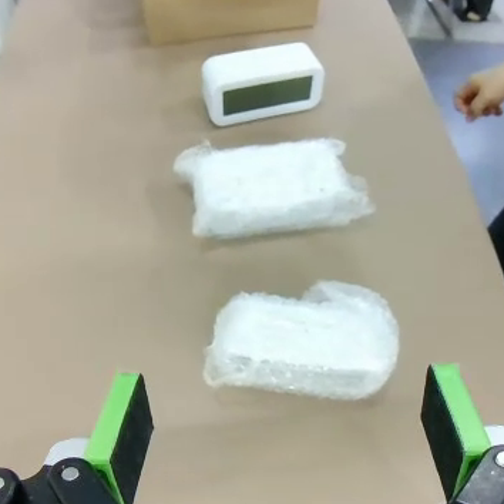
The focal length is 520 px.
Query: Give the depth of the clock at pixel <259, 83> relative to the camera. In inches, please. Tell me briefly.
Result: Roughly 22.1 inches.
